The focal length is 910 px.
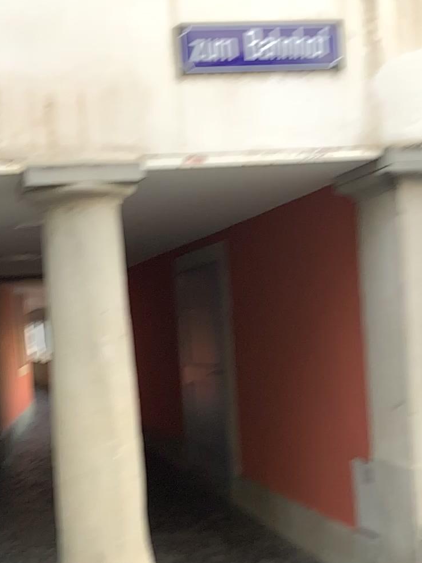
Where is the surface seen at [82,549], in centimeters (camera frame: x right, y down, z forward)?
(-56, 117, 388)

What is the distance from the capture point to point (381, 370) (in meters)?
4.46

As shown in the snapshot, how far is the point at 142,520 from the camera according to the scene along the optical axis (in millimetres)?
4105

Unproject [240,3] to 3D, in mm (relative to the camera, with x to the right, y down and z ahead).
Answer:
(127, -1236, 4210)

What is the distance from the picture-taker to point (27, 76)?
392 centimetres

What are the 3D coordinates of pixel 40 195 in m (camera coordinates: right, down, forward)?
(-0.78, -0.39, 4.15)

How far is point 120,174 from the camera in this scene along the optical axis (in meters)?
3.95

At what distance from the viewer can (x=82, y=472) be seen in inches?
153

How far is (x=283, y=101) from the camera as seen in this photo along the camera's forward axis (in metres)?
4.24

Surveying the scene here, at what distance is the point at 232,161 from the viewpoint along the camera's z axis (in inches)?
165

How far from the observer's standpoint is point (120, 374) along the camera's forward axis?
3.99 meters

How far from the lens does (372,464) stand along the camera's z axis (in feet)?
15.0
